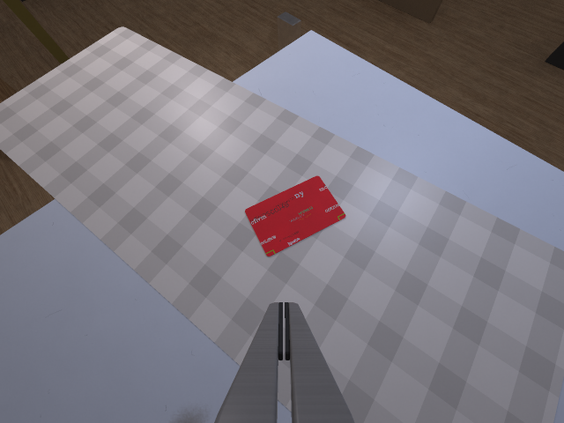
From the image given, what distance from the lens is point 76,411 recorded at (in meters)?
0.176

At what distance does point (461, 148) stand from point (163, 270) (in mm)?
331

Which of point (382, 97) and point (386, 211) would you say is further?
point (382, 97)

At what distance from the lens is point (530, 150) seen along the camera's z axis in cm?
120.9

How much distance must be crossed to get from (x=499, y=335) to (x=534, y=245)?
0.092m

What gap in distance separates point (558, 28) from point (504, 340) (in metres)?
2.562

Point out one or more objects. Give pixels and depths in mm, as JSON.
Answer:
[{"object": "card", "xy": [293, 215], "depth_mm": 232}]

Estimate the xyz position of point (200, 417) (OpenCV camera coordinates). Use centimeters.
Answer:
(-5.9, 15.0, 17.2)

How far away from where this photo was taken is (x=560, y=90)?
1.367m

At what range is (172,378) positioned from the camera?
182 mm

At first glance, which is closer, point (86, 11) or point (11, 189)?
point (11, 189)

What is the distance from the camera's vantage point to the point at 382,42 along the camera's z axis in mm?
1583

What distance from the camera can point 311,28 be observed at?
166.6cm

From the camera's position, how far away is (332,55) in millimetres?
327

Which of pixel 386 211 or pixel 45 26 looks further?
pixel 45 26

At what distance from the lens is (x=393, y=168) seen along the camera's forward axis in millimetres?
251

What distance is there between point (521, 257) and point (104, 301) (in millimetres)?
369

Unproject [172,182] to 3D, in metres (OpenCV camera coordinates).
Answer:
(-0.117, -0.030, 0.252)
